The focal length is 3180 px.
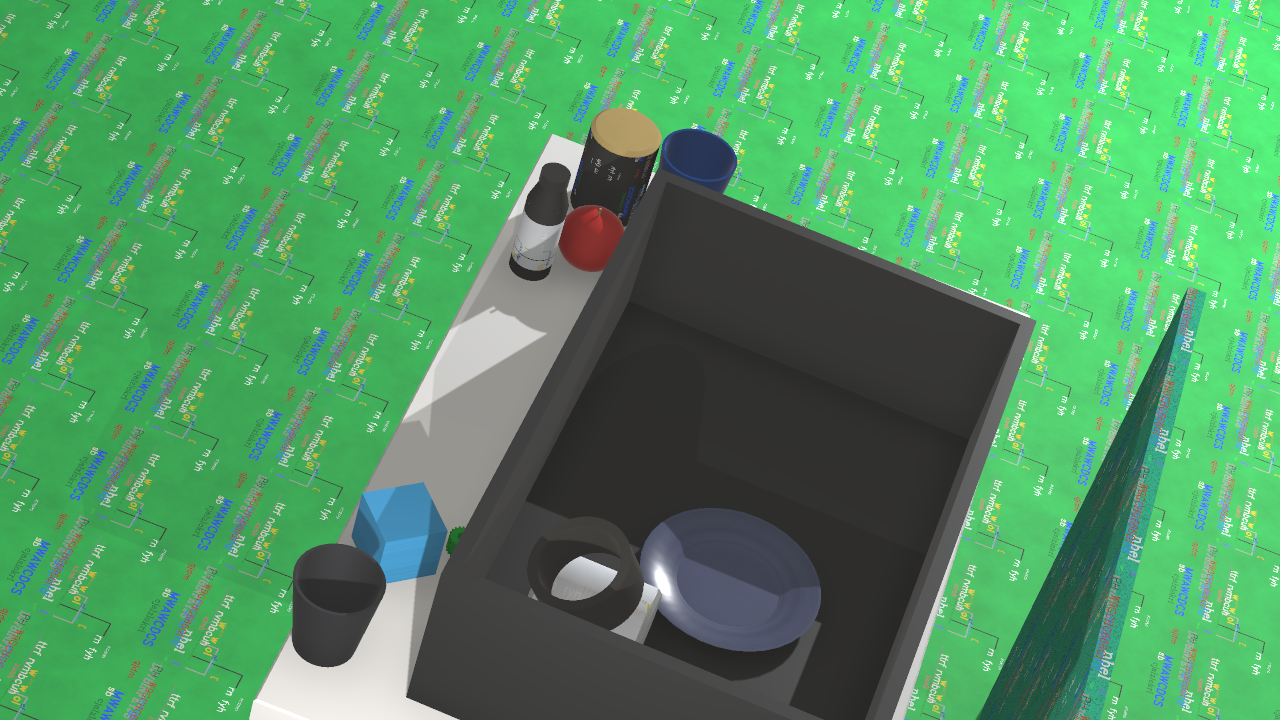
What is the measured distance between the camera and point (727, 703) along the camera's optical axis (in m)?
2.683

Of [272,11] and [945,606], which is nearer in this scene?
[945,606]

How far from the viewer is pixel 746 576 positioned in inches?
118.00

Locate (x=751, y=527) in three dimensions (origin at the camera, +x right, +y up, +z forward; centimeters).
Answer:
(10.6, -16.0, 303.1)

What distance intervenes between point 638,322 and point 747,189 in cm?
115.3

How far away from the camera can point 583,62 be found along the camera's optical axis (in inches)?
175.20

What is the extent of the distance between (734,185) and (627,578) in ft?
5.334

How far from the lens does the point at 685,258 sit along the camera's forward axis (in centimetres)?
317.2

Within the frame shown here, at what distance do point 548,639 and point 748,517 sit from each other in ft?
1.276

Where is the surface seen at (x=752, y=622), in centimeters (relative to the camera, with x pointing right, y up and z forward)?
(10.5, -24.5, 295.8)

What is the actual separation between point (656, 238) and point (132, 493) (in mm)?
859

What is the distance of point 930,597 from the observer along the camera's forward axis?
280.6 cm

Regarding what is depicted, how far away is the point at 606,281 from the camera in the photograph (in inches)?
117.96

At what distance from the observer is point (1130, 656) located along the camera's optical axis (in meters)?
3.891

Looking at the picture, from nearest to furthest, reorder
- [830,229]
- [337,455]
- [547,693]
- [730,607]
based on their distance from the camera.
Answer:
[547,693] → [730,607] → [337,455] → [830,229]

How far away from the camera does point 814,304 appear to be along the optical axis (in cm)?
315.6

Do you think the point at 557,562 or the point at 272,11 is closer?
the point at 557,562
